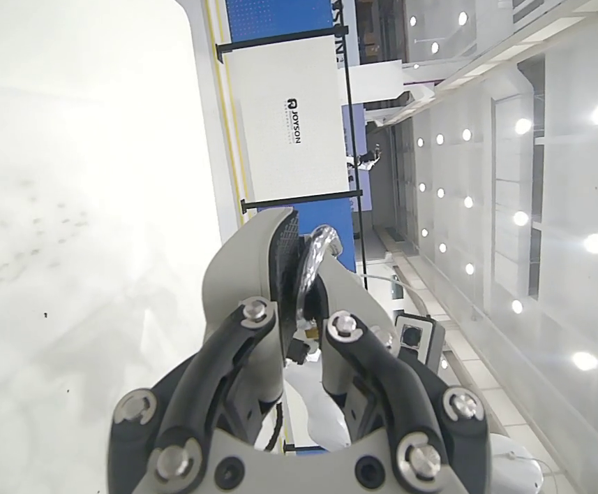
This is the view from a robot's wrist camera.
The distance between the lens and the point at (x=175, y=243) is 52 cm.
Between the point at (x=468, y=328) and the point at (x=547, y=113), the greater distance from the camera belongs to the point at (x=468, y=328).
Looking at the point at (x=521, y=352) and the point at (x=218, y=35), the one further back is the point at (x=521, y=352).
